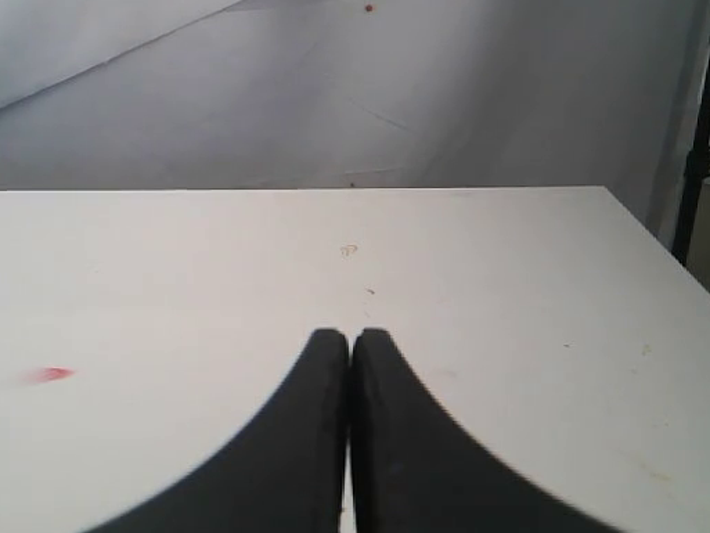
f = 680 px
Prompt: What distance separates point <141, 193> from the camera? Round it. Tell me briefly.
Response: 27 inches, roughly.

Prompt: Could you estimate how far point <673, 223> is from the camera? Round it. Tell me briefly.
Response: Approximately 41 inches.

Prompt: Compute the depth of point <360, 62> in camera coordinates. Round it. Tell me briefly.
Response: Roughly 37 inches.

Prompt: what depth is point <116, 392> at
Round it. Tell me briefly.
Response: Close to 17 inches.

Prompt: Tell me the distance between the camera and point <338, 274>. Round it. Answer in a sentence.
Response: It's 22 inches away.

Prompt: Let me check the distance from point <338, 274> to point <116, 392>. Round it. Tell me briefly.
Response: Estimated: 8 inches.

Prompt: At what distance from the camera does point <330, 457> appear? Round it. Answer in a sentence.
Response: It's roughly 3 inches from the lens.

Prompt: Depth reading at point <552, 39>? Round it. Tell me briefly.
Response: Estimated at 37 inches.

